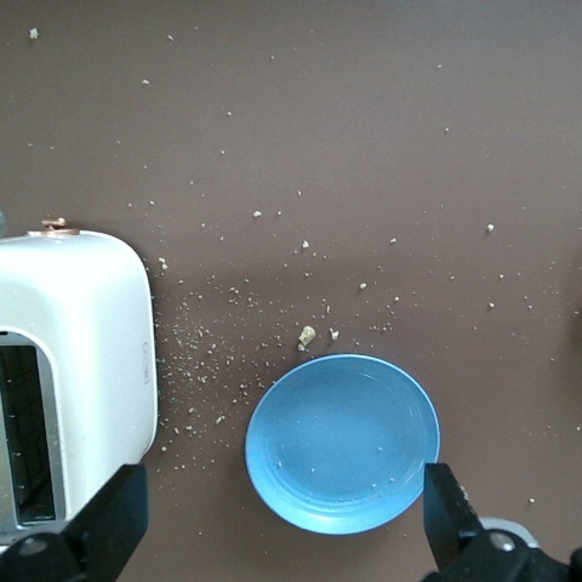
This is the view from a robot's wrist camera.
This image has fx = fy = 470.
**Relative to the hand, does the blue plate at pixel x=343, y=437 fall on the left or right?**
right

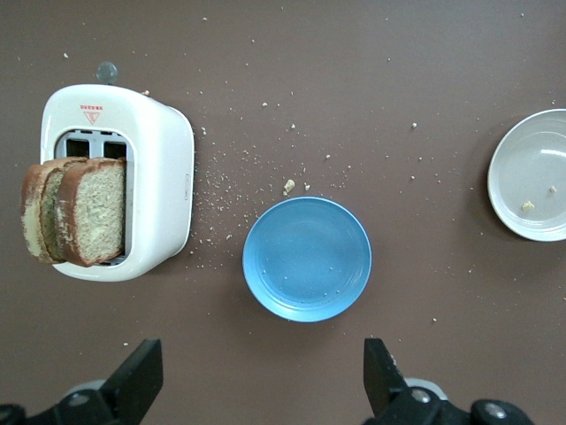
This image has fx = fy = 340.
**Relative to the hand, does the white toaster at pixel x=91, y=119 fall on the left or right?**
left

